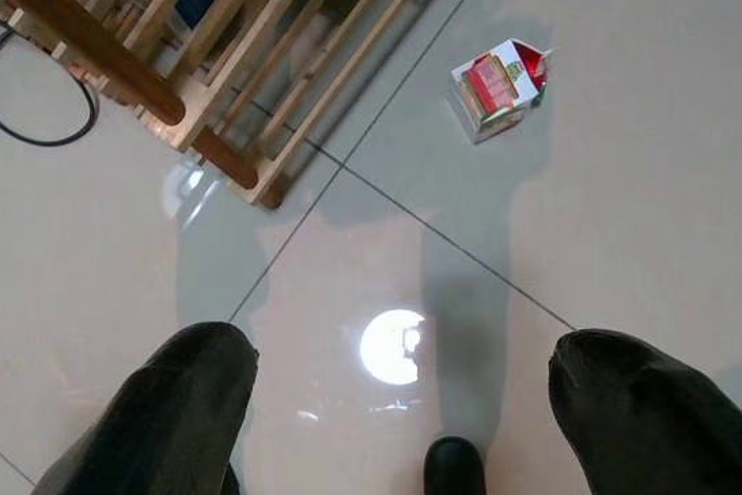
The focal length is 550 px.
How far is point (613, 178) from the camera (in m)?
0.637
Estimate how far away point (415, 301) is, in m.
0.668
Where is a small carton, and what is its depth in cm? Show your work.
Pixel: (500, 84)
Edges: (456, 111), (546, 64)
Size in the image = √((546 − 456)² + (111 − 64)²) = 102 px
Real size ≈ 10.8 cm
Depth = focal length × real size / size in the image = 550 × 10.8 / 102 = 58.2 cm
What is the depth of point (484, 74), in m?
0.596
